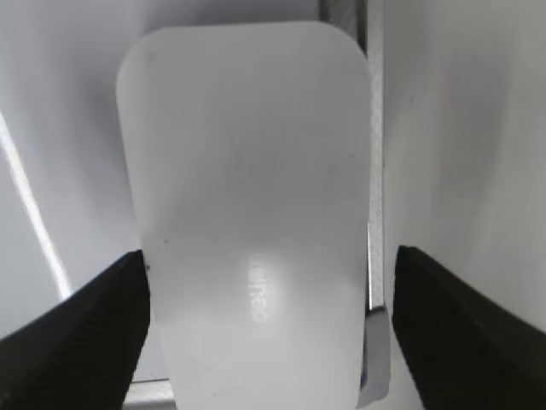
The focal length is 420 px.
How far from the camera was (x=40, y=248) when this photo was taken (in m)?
0.155

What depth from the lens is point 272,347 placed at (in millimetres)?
128

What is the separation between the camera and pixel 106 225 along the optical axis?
15.2 centimetres

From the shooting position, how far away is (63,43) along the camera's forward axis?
0.418 ft

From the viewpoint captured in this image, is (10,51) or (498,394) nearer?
(498,394)

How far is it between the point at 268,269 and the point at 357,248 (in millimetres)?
26

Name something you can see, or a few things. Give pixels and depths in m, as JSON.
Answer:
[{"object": "eraser", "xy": [248, 161], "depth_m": 0.105}]

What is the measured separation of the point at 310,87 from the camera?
100 millimetres

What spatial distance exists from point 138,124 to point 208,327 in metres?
0.062

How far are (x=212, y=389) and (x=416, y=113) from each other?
0.113m

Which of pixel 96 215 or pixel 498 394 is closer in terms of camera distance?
pixel 498 394

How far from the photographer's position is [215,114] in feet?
0.328

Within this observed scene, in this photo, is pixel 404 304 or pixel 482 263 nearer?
pixel 404 304

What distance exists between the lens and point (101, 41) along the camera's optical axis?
0.127 m

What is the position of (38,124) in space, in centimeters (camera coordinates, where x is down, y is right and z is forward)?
(-2.1, -7.7, 13.7)

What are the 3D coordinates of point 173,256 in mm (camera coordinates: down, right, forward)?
(18, -27, 113)

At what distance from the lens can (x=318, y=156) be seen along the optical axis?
0.107 meters

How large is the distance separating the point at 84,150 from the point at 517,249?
16.6cm
